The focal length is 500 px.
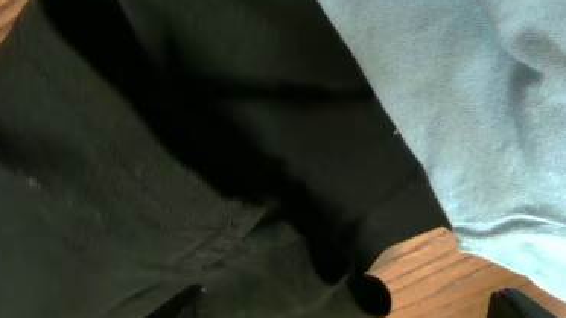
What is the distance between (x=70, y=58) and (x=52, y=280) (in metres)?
0.109

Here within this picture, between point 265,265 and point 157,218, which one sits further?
point 265,265

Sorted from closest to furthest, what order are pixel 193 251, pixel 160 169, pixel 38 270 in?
pixel 160 169 < pixel 193 251 < pixel 38 270

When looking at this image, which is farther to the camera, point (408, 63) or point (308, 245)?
point (308, 245)

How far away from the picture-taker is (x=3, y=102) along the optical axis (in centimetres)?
15.1

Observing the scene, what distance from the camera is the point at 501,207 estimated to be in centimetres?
15.5

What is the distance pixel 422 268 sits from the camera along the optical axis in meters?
0.217

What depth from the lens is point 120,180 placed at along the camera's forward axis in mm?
145

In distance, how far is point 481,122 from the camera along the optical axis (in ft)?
0.472

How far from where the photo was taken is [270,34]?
0.145 metres

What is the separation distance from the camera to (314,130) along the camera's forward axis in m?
0.162

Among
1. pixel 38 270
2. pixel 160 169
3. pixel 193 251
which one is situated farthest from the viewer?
pixel 38 270

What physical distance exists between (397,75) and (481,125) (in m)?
0.030

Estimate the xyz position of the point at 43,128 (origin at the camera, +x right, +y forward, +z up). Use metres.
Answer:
(-0.066, 0.148, 0.009)

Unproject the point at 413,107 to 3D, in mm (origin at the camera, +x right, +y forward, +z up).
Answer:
(40, 148, 16)

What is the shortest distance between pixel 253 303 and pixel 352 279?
0.038 metres

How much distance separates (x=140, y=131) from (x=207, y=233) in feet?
0.127

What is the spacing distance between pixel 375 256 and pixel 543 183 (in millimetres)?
74

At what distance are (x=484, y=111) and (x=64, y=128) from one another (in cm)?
12.0

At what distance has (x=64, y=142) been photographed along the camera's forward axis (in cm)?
14.7

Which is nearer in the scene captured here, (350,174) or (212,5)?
(212,5)

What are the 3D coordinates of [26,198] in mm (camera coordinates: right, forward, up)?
(-77, 162, -12)

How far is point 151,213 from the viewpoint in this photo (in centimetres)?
15.0
